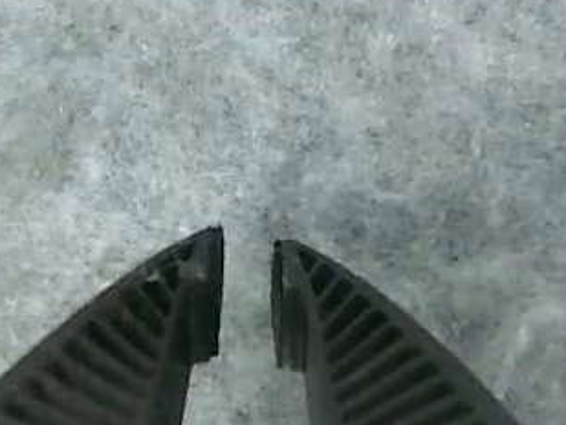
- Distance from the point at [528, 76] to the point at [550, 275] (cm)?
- 3.5 centimeters
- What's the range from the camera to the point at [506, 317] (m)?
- 0.133 meters
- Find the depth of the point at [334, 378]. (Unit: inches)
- 3.9 inches
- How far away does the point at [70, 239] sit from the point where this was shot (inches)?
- 5.6 inches
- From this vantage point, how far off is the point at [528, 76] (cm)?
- 14.3 centimeters
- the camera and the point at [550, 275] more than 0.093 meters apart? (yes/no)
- yes
